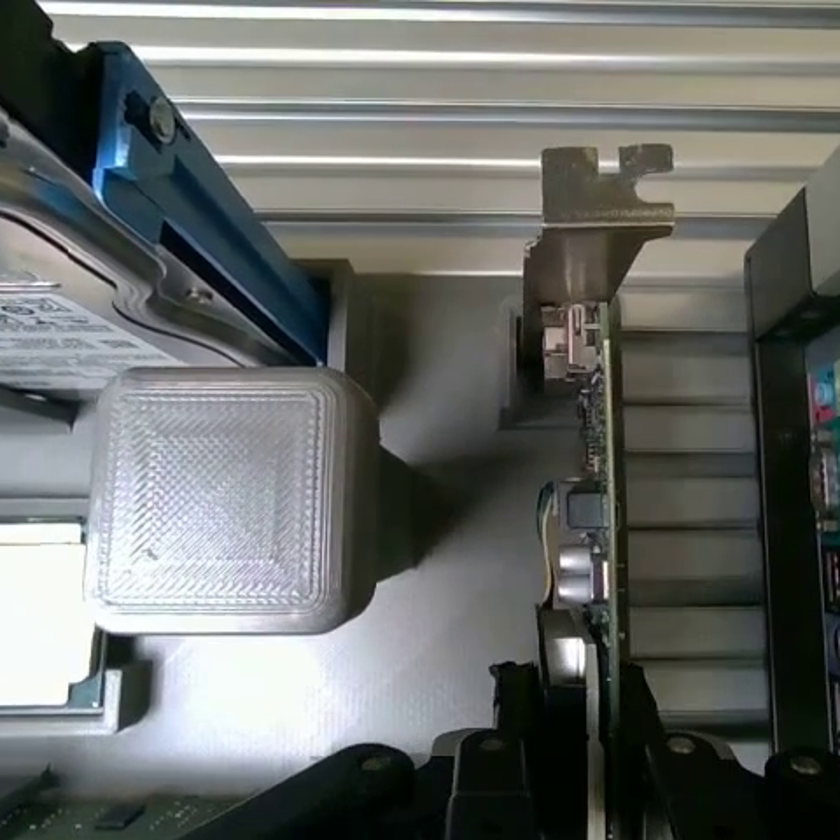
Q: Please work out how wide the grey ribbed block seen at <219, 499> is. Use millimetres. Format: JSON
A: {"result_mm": 30}
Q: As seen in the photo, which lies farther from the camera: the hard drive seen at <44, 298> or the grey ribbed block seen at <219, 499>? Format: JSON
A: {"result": "hard drive"}
